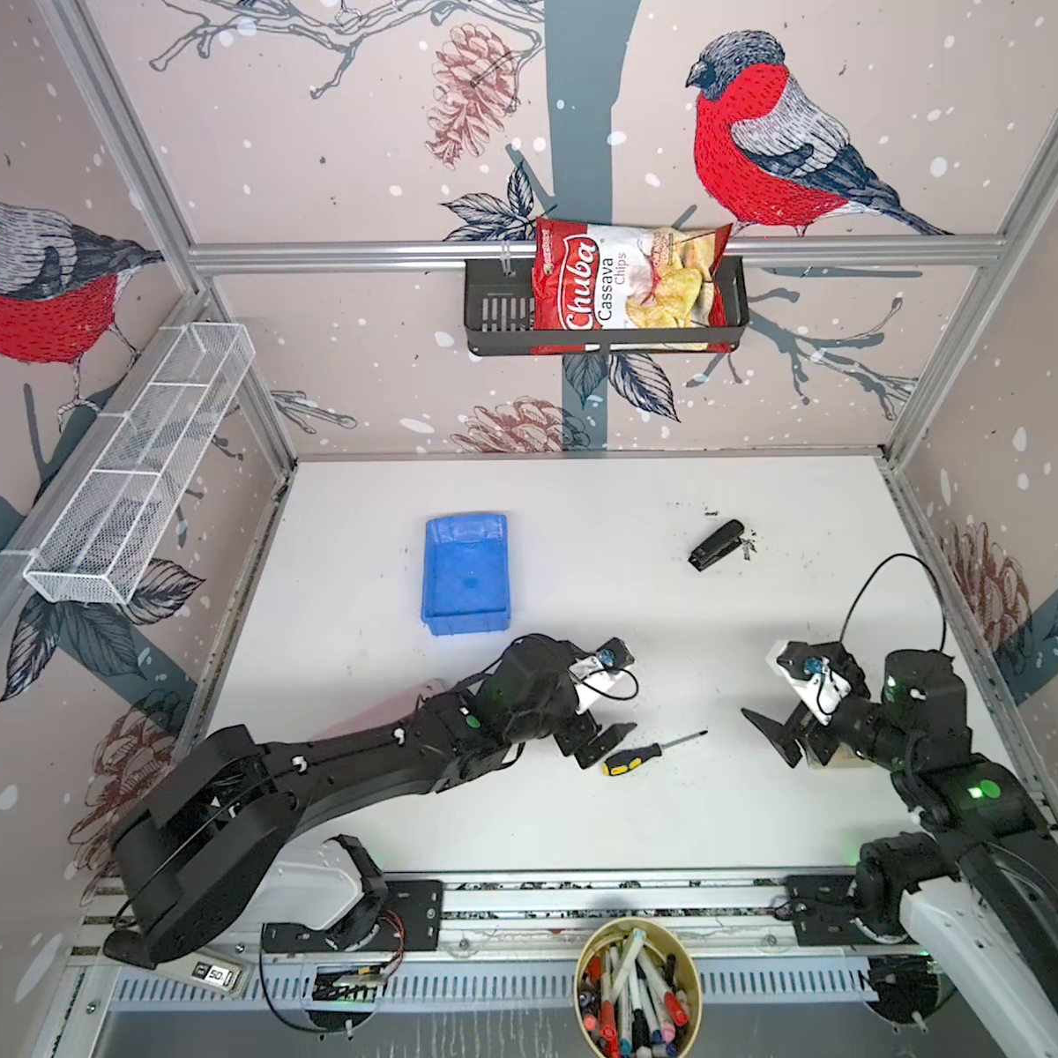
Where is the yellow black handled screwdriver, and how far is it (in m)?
(629, 760), 0.844 m
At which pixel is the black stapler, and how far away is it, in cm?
(726, 540), 106.0 cm
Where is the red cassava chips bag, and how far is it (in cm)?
(600, 286), 89.3 cm
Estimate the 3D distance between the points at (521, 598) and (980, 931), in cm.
67.4
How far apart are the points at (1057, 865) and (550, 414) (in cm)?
93.8
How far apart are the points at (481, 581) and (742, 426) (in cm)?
58.3
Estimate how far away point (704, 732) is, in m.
0.890
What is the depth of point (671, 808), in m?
0.843
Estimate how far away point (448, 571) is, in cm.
106.7
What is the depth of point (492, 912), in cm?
76.2
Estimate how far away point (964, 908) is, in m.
0.608
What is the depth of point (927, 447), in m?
1.181
